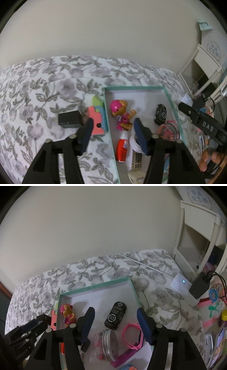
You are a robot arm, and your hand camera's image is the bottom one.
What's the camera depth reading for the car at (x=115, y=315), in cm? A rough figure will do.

19cm

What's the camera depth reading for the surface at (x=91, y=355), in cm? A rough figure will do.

16cm

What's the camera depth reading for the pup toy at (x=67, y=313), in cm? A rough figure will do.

21cm

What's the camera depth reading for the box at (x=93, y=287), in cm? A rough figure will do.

26cm

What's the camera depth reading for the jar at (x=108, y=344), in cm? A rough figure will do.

12cm

